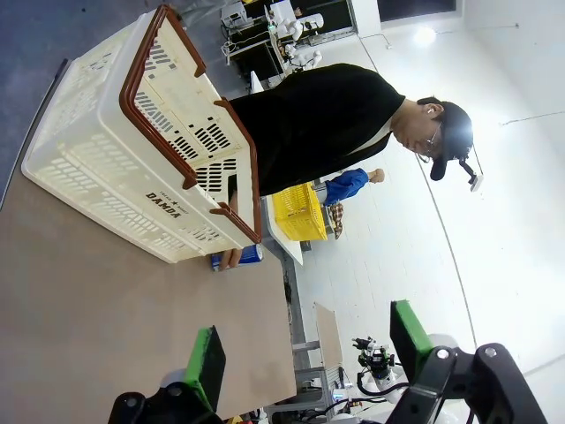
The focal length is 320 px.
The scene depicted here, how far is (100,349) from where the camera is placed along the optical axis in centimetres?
39.0

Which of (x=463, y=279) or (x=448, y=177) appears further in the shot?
(x=448, y=177)

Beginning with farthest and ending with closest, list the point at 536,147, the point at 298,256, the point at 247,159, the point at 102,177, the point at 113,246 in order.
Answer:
the point at 536,147
the point at 298,256
the point at 247,159
the point at 113,246
the point at 102,177

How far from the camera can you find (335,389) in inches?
100.43

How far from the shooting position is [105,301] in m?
0.433

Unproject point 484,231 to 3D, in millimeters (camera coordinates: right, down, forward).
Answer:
(2998, 219, 4130)

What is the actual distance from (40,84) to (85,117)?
1406 mm

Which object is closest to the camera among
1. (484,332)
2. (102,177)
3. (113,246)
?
(102,177)

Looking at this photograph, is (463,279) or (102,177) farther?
(463,279)

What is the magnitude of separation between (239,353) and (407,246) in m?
4.337

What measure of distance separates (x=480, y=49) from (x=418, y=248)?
4.292 m

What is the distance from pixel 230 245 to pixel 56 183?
32.1cm

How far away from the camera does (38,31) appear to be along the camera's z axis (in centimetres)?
109.8

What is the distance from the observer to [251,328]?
3.067 feet

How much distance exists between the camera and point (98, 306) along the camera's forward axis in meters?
0.416

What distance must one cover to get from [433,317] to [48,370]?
15.364ft

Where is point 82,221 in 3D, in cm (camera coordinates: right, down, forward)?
(-31.1, 0.6, 42.6)

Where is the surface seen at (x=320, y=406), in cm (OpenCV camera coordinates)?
(31.6, 165.0, 243.6)

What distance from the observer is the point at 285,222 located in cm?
154.3

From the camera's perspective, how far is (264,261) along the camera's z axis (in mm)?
1211

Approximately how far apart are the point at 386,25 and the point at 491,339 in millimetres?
5756

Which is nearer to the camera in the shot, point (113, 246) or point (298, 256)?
point (113, 246)

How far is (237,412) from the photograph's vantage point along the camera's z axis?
2.324 ft
